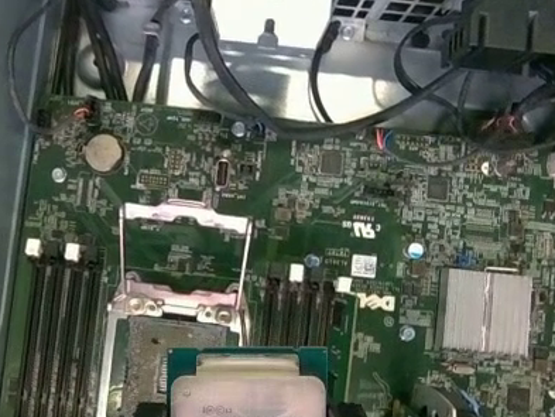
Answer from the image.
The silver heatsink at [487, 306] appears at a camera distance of 28.7 cm.
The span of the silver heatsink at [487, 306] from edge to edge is 4.5 cm.
